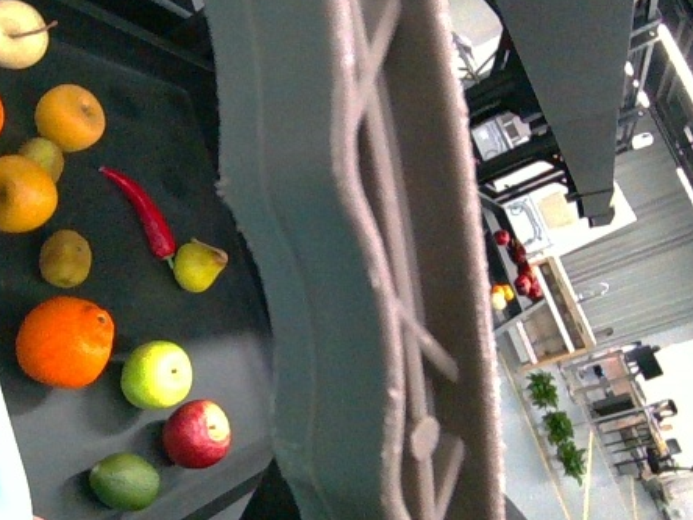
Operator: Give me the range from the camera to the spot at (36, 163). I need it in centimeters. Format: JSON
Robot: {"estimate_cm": 66.6}
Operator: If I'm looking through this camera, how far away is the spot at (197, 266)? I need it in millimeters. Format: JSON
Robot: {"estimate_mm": 858}
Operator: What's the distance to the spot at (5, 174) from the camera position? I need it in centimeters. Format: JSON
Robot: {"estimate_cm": 59.1}
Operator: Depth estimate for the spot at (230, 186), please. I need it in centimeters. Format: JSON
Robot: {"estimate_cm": 6.8}
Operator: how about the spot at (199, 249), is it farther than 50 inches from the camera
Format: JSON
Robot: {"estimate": false}
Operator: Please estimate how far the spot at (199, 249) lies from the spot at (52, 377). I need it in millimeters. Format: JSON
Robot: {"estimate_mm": 326}
